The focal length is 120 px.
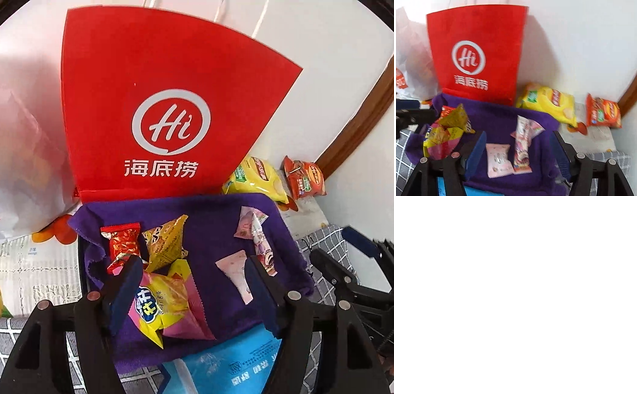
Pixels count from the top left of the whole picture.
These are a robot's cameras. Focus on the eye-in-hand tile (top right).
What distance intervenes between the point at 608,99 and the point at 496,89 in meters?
0.45

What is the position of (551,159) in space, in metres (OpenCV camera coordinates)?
(0.070, 0.123, 0.204)

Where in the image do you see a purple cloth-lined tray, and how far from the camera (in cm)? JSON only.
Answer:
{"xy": [501, 119], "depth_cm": 30.3}

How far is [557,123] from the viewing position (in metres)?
0.29

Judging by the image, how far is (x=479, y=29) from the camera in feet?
0.60

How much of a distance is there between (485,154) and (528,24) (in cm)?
32.9

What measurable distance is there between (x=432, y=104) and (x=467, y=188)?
246 millimetres

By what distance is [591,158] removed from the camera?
0.24 meters

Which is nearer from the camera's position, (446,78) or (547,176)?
(547,176)

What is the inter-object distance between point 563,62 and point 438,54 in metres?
0.34

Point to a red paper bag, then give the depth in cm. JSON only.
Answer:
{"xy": [478, 52], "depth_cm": 21.8}

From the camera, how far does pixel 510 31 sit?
0.18 meters

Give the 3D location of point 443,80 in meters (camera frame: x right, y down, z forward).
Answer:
(-0.205, -0.051, 0.283)

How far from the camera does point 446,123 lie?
8.35 inches

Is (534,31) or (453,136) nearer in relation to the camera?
(453,136)

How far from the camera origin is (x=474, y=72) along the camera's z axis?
9.97 inches

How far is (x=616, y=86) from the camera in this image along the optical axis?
0.34 metres

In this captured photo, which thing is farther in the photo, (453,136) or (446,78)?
(446,78)

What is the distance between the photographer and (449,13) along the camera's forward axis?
0.16 metres

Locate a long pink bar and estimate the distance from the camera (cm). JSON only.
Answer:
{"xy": [522, 149], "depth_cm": 22.2}
